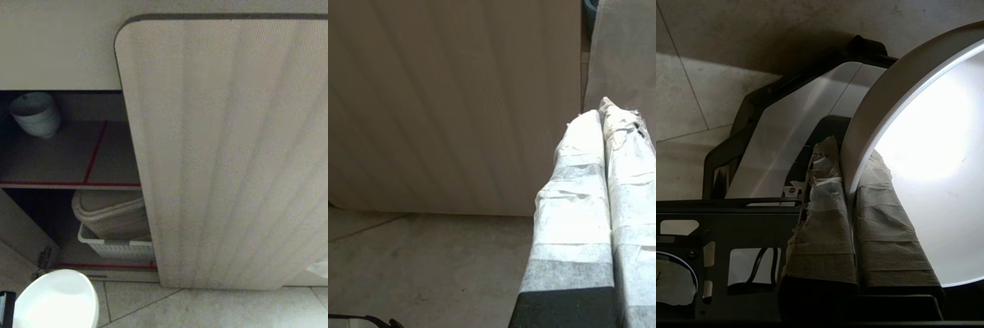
[INFO] the closed fluted door at pixel (374, 49) depth from viewpoint: 15.9 in
[INFO] the surface at (424, 83) depth from viewpoint: 17.2 in
[INFO] the surface at (501, 193) depth from viewpoint: 25.4 in
[INFO] the surface at (465, 173) depth from viewpoint: 23.7 in
